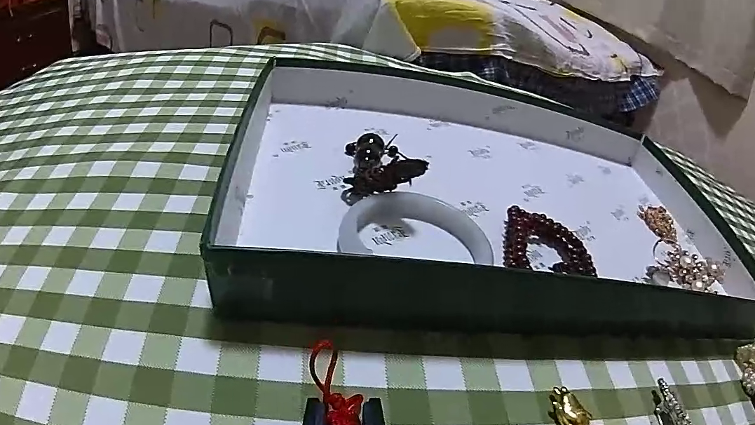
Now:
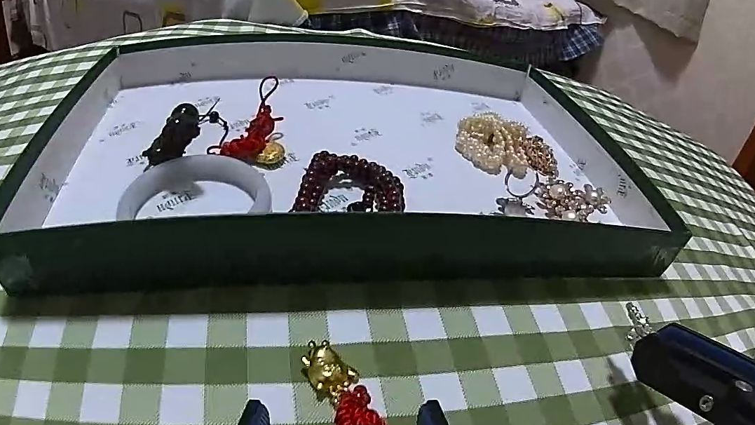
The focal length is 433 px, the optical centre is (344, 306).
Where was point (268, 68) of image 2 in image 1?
[423, 107]
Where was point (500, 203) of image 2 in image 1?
[650, 270]
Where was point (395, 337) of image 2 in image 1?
[605, 386]
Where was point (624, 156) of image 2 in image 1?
[730, 231]
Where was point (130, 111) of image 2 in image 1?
[291, 128]
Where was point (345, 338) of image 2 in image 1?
[574, 385]
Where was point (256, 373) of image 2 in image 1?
[514, 415]
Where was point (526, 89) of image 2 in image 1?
[639, 156]
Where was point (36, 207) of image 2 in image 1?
[233, 219]
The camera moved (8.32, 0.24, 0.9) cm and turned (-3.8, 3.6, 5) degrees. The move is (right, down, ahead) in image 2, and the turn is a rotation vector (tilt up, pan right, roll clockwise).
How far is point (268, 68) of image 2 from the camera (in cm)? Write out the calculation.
Match in image 1: (423, 107)
Lens distortion: too large to triangulate
Depth by eye ≈ 27.8 cm
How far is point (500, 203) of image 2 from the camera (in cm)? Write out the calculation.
Match in image 1: (650, 270)
Lens distortion: too large to triangulate
Depth by eye ≈ 20.5 cm
